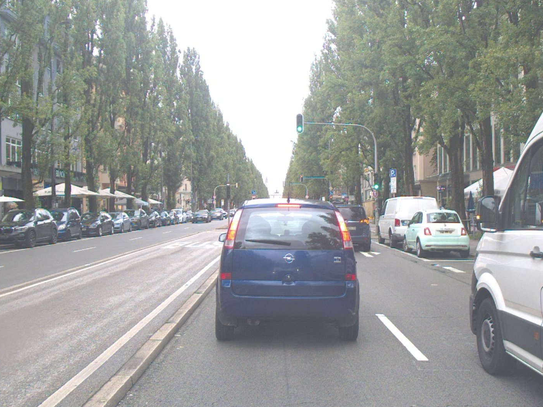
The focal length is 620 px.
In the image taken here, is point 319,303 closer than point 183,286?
Yes

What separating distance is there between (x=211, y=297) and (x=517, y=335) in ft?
21.0

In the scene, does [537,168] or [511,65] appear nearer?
[537,168]

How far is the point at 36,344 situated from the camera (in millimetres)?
6599

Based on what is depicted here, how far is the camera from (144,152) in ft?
253

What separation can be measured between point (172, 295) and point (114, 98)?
182ft

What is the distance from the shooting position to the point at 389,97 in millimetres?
47089

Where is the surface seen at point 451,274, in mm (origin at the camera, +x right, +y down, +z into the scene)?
(4166, 1571, 14292)

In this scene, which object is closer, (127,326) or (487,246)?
(487,246)

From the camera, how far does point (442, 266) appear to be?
53.8 ft

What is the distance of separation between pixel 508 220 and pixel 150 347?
148 inches

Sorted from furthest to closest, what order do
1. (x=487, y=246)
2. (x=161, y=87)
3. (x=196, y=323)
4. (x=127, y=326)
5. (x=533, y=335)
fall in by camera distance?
(x=161, y=87)
(x=196, y=323)
(x=127, y=326)
(x=487, y=246)
(x=533, y=335)

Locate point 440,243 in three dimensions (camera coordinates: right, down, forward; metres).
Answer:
(5.31, 1.19, 19.39)

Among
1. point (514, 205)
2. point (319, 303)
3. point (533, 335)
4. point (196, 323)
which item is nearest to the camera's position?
point (533, 335)

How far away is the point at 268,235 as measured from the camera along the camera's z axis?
7.39 m

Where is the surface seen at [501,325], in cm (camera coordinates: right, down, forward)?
(213, 107, 570)

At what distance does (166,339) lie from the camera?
6.87 m

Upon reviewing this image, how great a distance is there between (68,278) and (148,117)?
59080 millimetres

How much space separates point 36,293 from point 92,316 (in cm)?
292

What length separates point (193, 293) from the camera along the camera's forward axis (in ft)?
34.0

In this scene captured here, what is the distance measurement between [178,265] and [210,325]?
7.66 metres

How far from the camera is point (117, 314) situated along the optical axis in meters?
8.42

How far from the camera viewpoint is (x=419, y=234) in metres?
19.9
